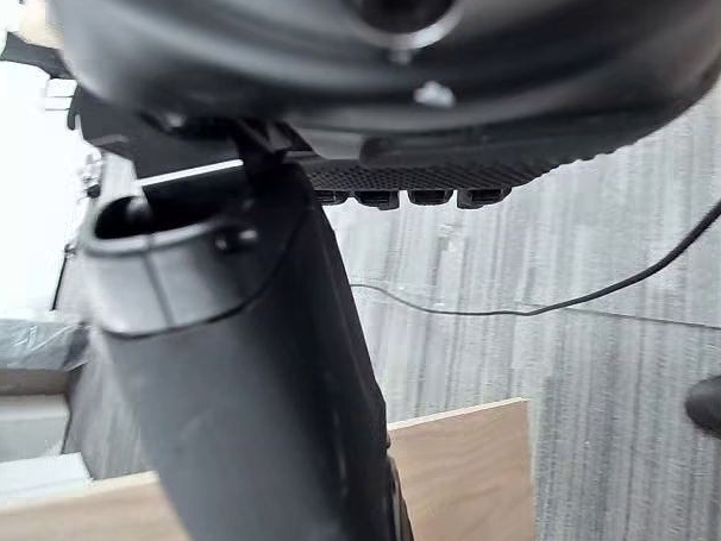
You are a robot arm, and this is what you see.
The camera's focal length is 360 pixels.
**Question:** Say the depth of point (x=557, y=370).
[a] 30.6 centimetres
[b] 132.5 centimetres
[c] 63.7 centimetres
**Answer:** c

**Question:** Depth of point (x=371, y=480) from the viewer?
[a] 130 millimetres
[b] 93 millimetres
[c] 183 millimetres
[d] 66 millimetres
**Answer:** d

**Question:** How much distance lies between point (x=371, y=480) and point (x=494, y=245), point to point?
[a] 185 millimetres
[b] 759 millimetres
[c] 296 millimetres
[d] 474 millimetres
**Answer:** b

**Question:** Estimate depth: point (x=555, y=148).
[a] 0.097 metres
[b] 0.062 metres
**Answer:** b

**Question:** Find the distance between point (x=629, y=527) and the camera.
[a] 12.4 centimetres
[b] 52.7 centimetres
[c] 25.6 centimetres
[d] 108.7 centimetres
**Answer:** b

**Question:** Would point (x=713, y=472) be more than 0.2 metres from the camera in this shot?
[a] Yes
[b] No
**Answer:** a

